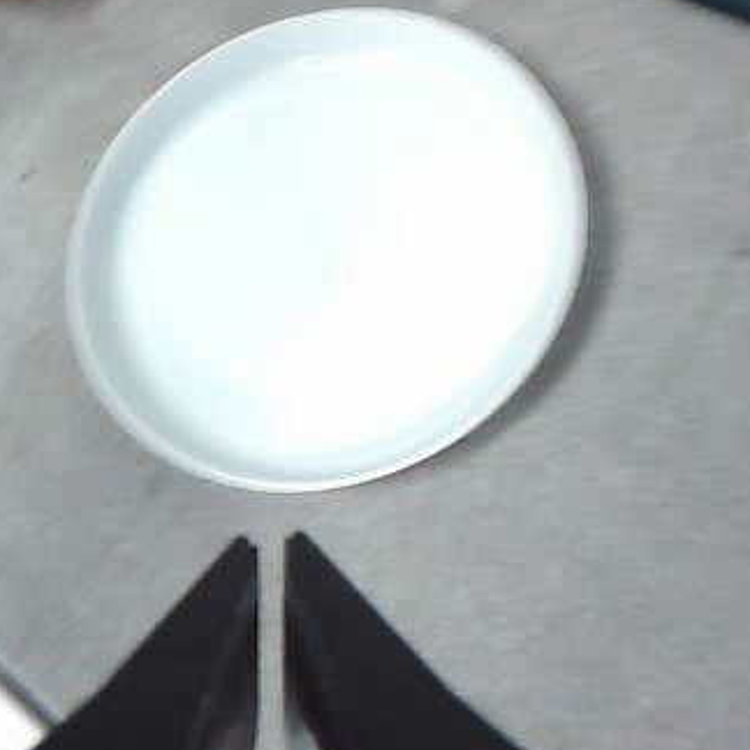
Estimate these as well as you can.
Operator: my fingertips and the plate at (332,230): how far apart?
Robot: About 267 millimetres.
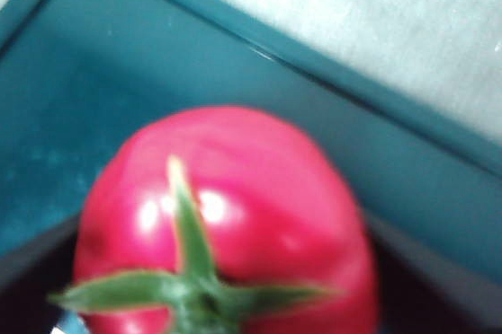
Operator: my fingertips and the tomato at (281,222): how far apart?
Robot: About 50 millimetres.
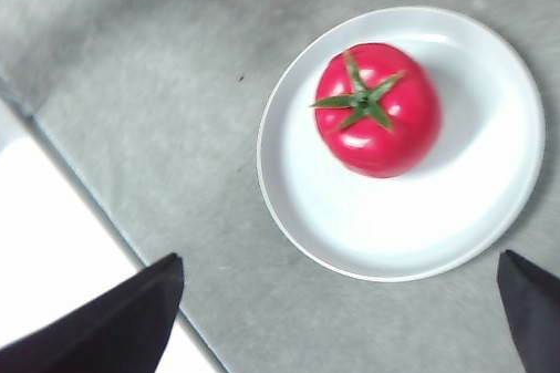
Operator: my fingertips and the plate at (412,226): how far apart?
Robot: About 195 millimetres.
